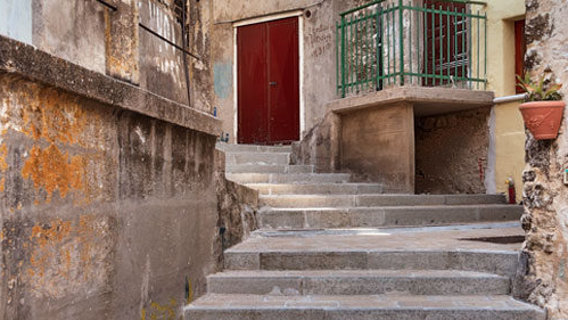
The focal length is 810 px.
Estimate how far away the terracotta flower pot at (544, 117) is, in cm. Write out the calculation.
Opposite edges: (519, 108), (564, 108)
Actual span: about 28.2 cm
Apparent span = 564 - 519 = 45 px
Distance from the camera = focal length * actual span / apparent span = 810 * 28.2 / 45 = 507.6 cm
